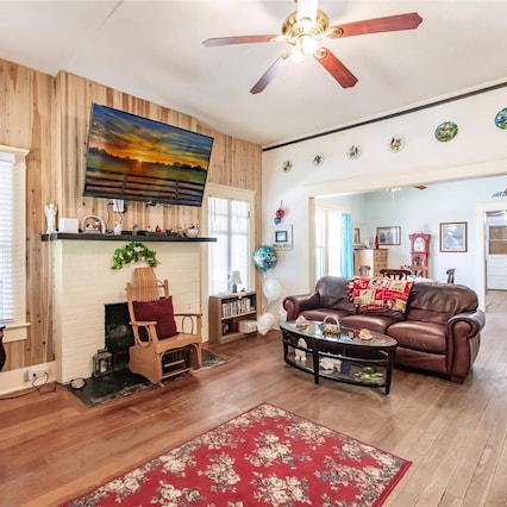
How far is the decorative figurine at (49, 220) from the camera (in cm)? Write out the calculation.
Edge pixels: (49, 203), (52, 233)
Actual size ~ 30.6 cm
Size in the image = sqrt((52 - 49)**2 + (233 - 203)**2) = 30 px
Focal length ~ 330 px
Distance from the camera = focal length * actual size / size in the image = 330 * 30.6 / 30 = 336.6 cm
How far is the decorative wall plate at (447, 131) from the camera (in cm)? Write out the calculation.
Edge pixels: (434, 131), (458, 131)
Actual size ~ 28.2 cm
Size in the image = 458 - 434 = 24 px
Distance from the camera = focal length * actual size / size in the image = 330 * 28.2 / 24 = 387.8 cm
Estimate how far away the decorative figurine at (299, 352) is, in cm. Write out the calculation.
Edge pixels: (301, 338), (300, 361)
Actual size ~ 28.2 cm
Size in the image = sqrt((301 - 300)**2 + (361 - 338)**2) = 23 px
Distance from the camera = focal length * actual size / size in the image = 330 * 28.2 / 23 = 404.6 cm
